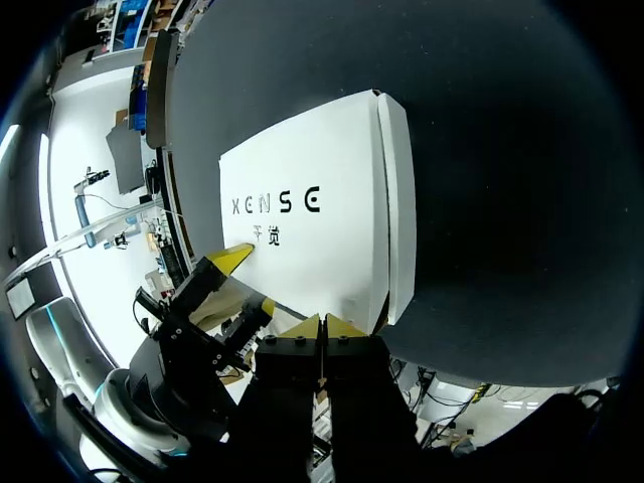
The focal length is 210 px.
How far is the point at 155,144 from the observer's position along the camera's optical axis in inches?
42.56

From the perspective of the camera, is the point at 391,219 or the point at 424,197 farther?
the point at 424,197

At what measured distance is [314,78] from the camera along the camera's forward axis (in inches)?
5.67

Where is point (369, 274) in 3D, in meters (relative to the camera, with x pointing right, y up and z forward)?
(0.024, -0.017, 0.108)

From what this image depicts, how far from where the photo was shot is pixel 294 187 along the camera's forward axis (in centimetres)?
13.5

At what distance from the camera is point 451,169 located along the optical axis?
0.108m

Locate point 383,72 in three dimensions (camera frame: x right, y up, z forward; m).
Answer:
(0.042, 0.118, 0.109)

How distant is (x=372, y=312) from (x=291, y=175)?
3.89 inches

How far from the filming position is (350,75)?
124 mm

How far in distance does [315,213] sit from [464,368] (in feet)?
0.604

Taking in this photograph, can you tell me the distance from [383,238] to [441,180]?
0.057 metres

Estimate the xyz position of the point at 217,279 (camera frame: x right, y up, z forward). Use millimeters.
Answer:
(-88, -31, 159)

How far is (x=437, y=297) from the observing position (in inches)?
5.45

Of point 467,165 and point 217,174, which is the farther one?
point 217,174

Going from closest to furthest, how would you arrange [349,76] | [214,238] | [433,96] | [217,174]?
[433,96] < [349,76] < [217,174] < [214,238]

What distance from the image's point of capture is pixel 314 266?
136mm

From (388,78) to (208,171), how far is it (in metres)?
0.338

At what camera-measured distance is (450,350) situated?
0.139 m

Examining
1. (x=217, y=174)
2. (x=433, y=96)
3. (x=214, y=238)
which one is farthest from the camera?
(x=214, y=238)

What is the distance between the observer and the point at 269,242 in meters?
0.168

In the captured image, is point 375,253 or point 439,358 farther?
point 439,358

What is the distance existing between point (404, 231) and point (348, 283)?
4.3 centimetres

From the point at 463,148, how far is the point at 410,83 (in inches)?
2.18
